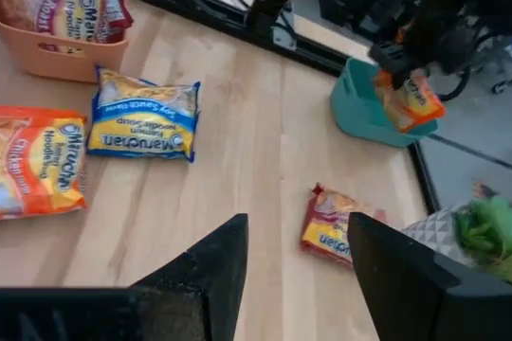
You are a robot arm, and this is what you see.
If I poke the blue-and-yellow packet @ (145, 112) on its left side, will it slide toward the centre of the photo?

Yes

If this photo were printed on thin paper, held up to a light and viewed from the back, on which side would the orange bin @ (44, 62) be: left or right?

Right

